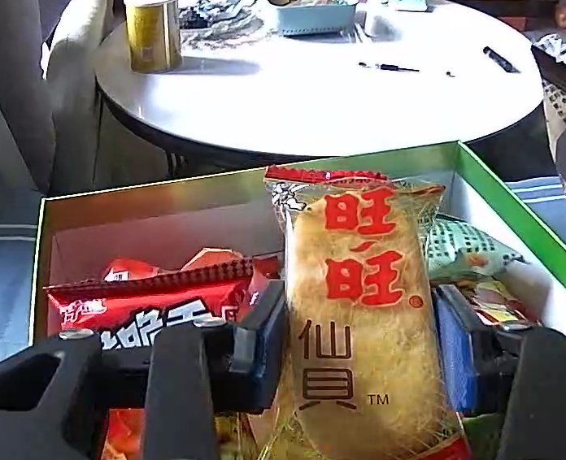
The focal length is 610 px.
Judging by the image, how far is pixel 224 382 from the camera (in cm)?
10.5

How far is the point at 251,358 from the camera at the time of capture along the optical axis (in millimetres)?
108

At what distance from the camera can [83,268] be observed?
1.207ft

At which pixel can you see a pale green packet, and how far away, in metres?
(467, 250), 0.316 metres

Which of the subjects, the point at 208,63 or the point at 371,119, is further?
the point at 208,63

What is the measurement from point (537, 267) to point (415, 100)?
525 millimetres

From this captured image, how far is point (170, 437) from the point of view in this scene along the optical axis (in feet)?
0.245

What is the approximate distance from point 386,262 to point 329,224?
17 millimetres

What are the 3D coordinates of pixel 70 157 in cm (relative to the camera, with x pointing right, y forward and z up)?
(-27.4, 74.6, 8.7)

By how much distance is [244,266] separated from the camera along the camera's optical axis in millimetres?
266

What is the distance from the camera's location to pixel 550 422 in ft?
0.233

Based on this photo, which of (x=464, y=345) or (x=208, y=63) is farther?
(x=208, y=63)

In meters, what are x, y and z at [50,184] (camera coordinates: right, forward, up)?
(-0.293, 0.729, 0.050)

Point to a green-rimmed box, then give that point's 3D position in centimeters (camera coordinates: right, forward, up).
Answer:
[520,206], at (13.7, 33.7, 1.2)

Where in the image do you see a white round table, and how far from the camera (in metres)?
[324, 92], 0.831 metres

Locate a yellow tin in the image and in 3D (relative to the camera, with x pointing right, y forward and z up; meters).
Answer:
(151, 31), at (-0.200, 0.860, 0.289)

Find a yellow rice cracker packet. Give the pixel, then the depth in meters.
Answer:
(361, 311), 0.134 meters

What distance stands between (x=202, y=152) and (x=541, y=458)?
2.278 feet

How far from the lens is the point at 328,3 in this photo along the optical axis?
0.975m

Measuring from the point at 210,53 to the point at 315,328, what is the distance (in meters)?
0.874

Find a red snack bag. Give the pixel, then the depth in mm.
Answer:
(145,303), 252 mm

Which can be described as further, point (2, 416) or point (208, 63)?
point (208, 63)

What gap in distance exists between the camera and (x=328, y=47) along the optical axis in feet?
3.177
